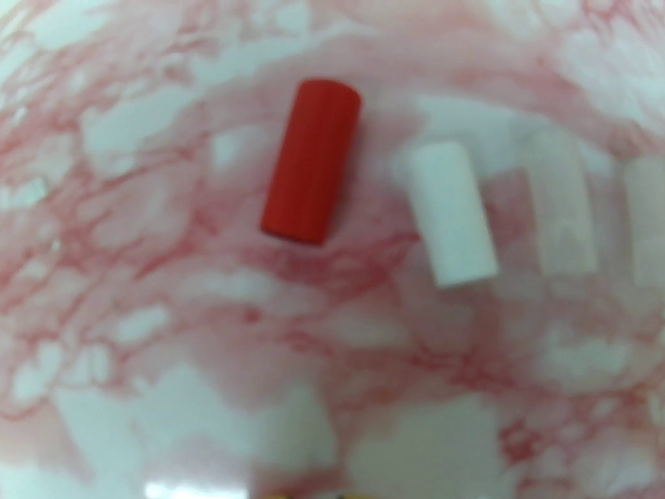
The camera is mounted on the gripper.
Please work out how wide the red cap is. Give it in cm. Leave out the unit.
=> 1.5
